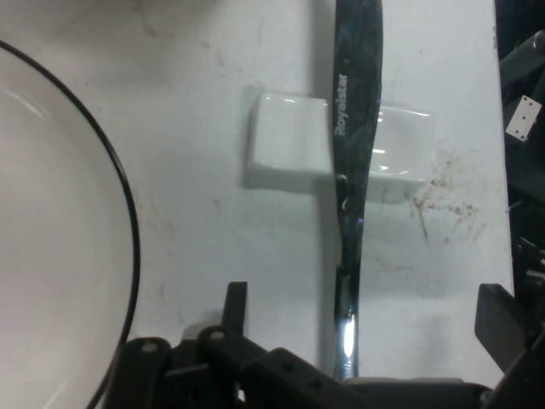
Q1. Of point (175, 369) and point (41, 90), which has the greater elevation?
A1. point (175, 369)

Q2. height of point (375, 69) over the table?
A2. roughly 2.1cm

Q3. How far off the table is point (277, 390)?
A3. roughly 10.4cm

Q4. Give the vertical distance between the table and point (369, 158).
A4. roughly 1.7cm

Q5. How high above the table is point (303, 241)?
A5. roughly 0.0cm

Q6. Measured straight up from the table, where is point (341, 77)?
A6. roughly 1.9cm

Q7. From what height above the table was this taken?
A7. roughly 21.1cm

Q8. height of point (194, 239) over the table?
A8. roughly 0.0cm

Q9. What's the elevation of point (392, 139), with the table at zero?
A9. roughly 1.5cm

